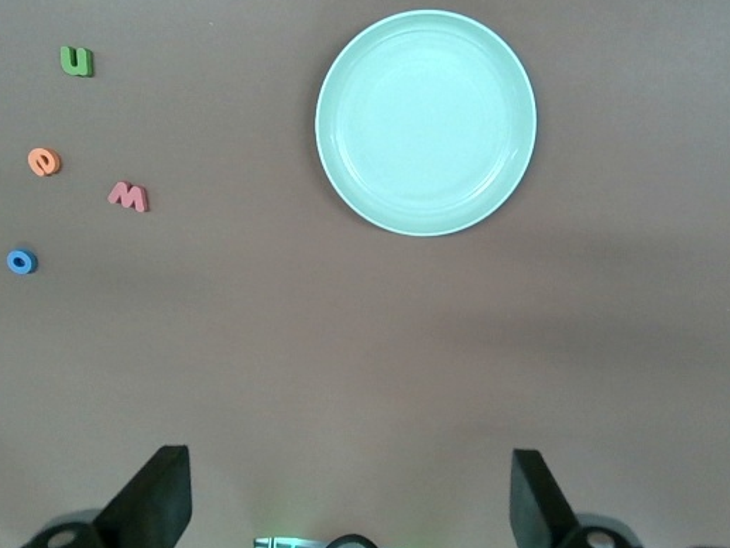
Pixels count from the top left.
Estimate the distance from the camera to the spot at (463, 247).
It's about 21.5 inches away.
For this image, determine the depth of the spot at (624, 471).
Its depth is about 24.6 inches.
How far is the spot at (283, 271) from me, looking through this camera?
The camera is 22.3 inches from the spot at (283, 271).
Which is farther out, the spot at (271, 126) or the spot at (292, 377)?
Farther: the spot at (292, 377)
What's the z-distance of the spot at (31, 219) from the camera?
That's 22.1 inches.
